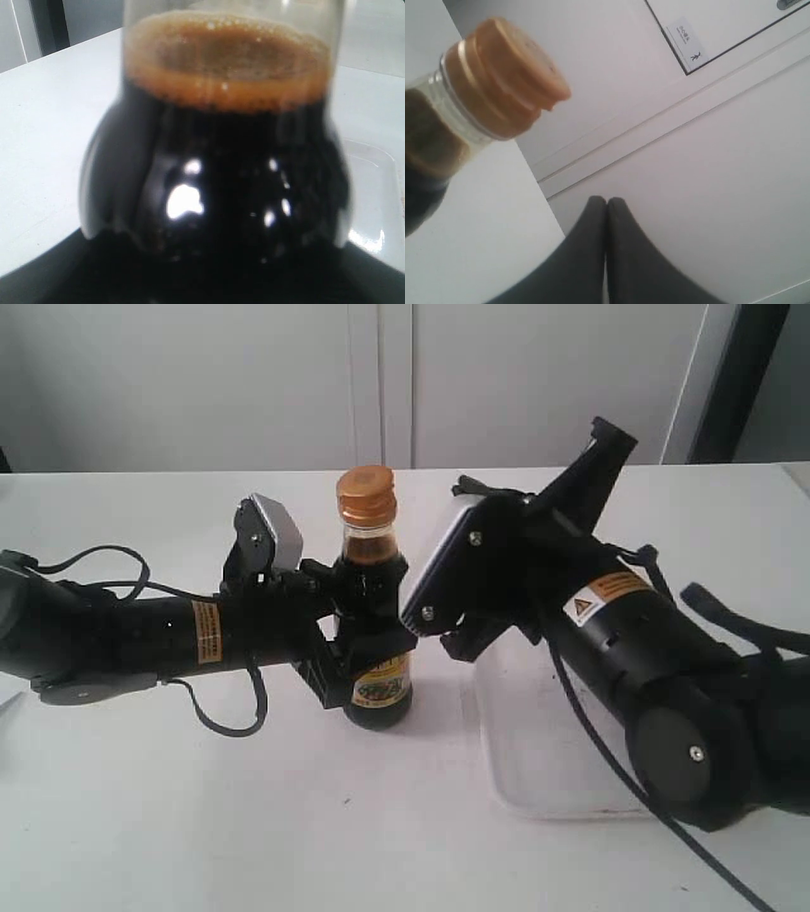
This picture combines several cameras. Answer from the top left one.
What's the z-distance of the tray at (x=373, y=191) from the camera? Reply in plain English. About 0.311 m.
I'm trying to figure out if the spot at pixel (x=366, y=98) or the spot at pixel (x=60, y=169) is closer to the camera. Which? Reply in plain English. Should be the spot at pixel (x=60, y=169).
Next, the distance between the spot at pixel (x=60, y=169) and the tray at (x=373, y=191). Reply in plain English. Approximately 0.315 m.
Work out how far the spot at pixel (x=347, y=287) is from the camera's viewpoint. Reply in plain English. 0.068 m.
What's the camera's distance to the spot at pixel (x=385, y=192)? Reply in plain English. It's 0.308 m away.
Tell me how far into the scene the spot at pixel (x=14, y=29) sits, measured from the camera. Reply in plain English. The spot at pixel (x=14, y=29) sits about 0.938 m away.
